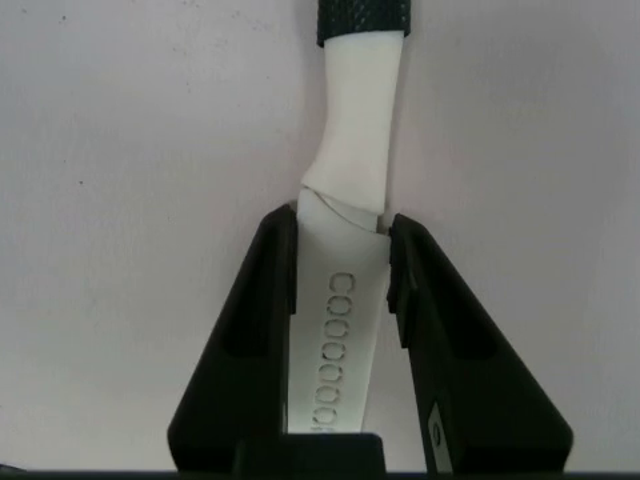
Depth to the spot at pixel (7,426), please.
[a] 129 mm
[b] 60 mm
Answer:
a
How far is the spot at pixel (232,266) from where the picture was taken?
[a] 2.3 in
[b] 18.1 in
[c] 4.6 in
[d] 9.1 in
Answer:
c
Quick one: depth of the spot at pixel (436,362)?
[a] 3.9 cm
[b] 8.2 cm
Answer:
b
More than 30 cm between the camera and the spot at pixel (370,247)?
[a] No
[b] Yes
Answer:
a
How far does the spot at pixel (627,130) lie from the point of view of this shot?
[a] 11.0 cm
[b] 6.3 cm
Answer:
a
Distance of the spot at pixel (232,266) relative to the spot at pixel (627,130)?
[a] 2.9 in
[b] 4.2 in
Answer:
b
